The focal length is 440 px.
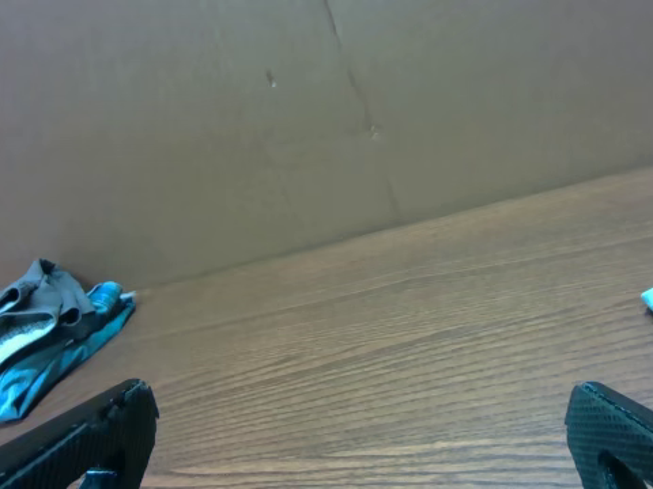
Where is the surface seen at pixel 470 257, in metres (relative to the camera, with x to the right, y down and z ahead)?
(0.165, 0.015, 0.494)

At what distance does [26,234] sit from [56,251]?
0.177ft

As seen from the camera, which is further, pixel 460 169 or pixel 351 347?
pixel 460 169

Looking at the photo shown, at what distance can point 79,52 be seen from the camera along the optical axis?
2.001 ft

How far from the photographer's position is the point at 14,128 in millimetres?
684

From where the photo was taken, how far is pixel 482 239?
0.519 metres

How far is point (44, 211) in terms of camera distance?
0.750 metres

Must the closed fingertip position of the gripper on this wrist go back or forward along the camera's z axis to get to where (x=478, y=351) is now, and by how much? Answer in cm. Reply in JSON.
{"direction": "forward", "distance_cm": 26.5}

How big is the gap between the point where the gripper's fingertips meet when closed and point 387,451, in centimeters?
24.3

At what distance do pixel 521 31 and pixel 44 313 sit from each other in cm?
67.3

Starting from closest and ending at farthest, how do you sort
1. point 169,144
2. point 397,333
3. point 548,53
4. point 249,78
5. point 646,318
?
1. point 646,318
2. point 397,333
3. point 548,53
4. point 249,78
5. point 169,144

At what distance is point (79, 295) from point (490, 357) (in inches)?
21.89

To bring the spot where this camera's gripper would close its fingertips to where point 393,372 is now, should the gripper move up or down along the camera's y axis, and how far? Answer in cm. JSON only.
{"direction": "down", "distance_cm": 7.5}

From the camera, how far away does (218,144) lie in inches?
25.15

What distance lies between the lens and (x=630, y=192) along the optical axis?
490 mm

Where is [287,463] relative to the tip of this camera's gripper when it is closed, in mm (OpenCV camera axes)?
(-36, 130, 238)

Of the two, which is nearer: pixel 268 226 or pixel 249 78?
pixel 249 78

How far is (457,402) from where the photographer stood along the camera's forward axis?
1.051 ft

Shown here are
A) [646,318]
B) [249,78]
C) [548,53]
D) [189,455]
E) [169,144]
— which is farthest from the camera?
[169,144]

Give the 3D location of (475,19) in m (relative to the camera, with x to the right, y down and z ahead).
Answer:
(0.176, -0.266, 0.505)

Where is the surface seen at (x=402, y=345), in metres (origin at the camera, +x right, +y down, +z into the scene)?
(0.070, 0.093, 0.402)

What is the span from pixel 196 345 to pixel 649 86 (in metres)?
0.634

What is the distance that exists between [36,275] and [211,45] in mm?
430

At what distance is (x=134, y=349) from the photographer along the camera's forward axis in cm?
60.0

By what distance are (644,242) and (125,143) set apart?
669mm

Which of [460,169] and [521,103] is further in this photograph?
[460,169]

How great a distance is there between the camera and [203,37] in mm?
572
